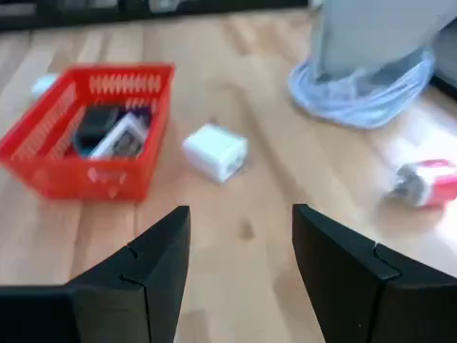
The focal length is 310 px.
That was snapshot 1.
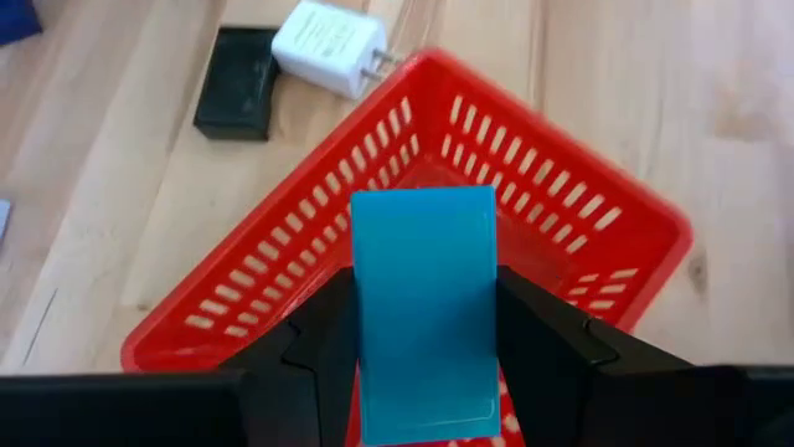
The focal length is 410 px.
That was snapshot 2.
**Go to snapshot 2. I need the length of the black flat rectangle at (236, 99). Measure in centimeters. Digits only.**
6.2

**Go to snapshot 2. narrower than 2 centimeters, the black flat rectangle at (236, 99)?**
No

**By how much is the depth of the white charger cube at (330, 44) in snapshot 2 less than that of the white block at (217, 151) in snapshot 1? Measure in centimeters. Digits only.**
6.3

